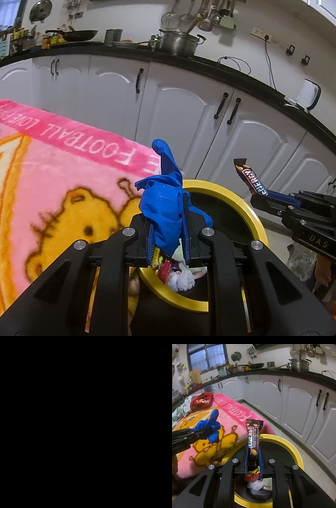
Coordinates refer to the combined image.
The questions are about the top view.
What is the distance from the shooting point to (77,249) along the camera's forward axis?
62mm

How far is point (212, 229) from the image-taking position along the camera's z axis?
80 millimetres

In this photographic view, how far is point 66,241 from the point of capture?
0.473ft

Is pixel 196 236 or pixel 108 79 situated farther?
pixel 108 79

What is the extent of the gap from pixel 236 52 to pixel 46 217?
4.204 feet

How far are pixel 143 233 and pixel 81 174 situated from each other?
7.57 inches

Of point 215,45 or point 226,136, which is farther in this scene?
point 215,45

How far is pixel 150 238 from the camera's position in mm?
78

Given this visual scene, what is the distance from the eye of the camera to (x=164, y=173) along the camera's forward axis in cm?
12.3

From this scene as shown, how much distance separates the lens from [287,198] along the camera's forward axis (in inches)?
5.63

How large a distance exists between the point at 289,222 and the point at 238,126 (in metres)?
0.601

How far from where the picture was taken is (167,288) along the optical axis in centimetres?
17.3

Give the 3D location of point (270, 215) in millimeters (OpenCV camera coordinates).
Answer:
(662, 311, 832)

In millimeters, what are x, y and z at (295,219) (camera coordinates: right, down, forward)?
(119, 49, 108)

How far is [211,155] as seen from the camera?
76.5cm

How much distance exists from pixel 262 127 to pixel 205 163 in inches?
13.48

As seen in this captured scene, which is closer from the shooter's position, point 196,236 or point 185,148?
point 196,236
